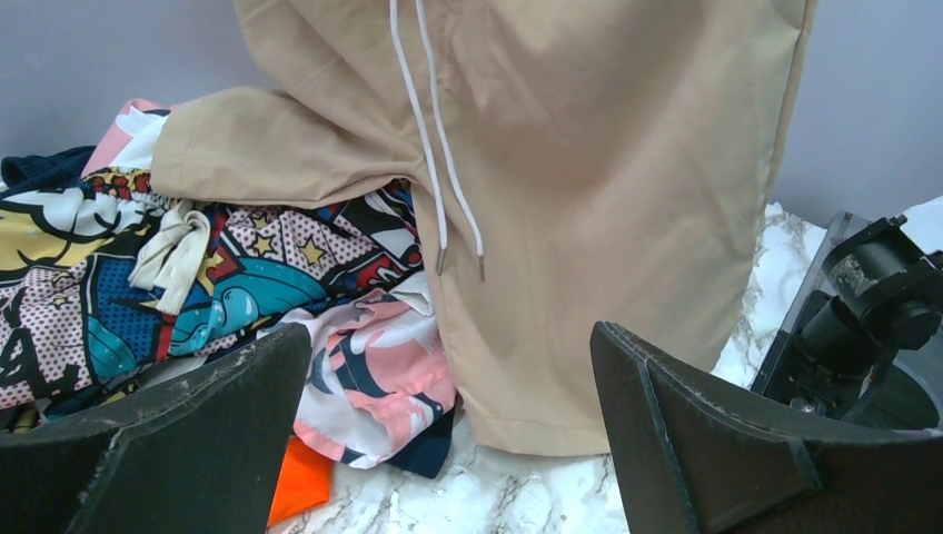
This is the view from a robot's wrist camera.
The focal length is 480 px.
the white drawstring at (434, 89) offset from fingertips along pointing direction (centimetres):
21.9
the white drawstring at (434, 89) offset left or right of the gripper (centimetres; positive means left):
1.9
